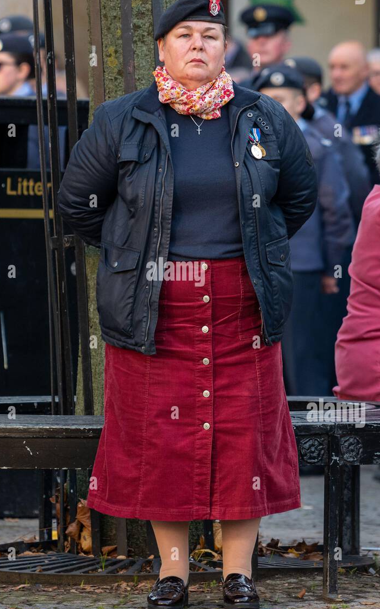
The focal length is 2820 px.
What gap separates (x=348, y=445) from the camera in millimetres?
9748

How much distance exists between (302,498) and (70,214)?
18.5 ft

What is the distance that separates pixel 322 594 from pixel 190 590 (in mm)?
475

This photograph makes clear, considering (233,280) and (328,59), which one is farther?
(328,59)

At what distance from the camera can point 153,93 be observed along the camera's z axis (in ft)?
30.7

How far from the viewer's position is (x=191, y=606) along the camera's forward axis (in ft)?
30.9

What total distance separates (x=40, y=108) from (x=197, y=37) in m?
1.86

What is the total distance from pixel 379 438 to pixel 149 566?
114 centimetres

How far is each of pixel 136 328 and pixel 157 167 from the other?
52 centimetres

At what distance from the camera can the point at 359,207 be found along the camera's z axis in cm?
1755

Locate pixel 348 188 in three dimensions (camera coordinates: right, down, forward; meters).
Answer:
(0.97, -0.72, 17.31)

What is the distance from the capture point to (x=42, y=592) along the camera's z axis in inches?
390

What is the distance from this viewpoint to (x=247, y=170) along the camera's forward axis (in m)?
9.10

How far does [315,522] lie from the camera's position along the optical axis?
13339 millimetres

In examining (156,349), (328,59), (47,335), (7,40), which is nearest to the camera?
(156,349)

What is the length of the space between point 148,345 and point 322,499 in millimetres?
5852

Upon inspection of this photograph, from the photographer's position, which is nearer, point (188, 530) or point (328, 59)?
point (188, 530)

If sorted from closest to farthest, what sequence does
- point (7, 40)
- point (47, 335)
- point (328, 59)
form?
point (47, 335), point (7, 40), point (328, 59)

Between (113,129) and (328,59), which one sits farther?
(328,59)

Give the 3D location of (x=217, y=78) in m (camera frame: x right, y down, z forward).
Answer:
(0.09, -0.74, 9.26)

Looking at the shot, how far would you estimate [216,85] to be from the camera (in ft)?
30.2

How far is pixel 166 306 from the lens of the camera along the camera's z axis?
9.06m

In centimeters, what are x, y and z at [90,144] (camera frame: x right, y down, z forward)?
(-33, -53, 931)
